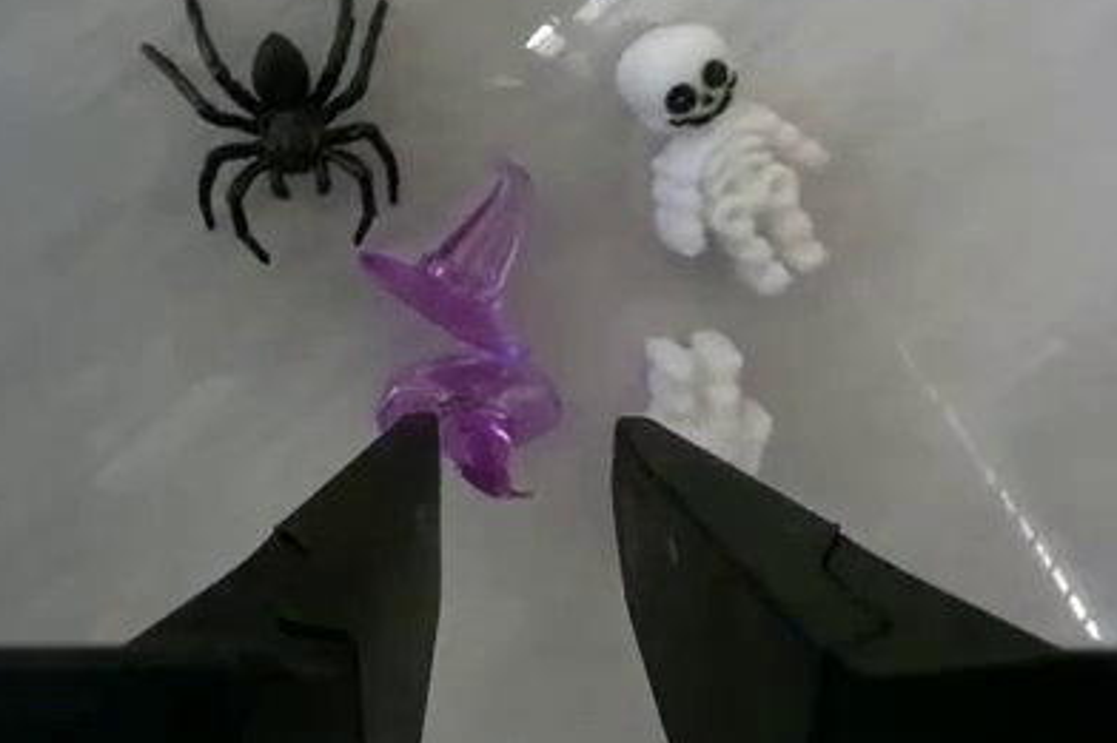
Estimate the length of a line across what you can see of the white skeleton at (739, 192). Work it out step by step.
Actual size ~ 3.6 cm
Edges: (618, 58), (811, 271)
Size in the image = sqrt((811 - 618)**2 + (271 - 58)**2) = 287 px
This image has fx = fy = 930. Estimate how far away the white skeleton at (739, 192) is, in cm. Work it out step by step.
Distance = focal length * actual size / size in the image = 930 * 3.6 / 287 = 11.7 cm
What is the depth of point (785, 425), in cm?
13.3
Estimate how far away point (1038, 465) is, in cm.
14.1
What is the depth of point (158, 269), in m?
0.112
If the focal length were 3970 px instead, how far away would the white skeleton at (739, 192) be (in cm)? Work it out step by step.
Distance = focal length * actual size / size in the image = 3970 * 3.6 / 287 = 49.8 cm
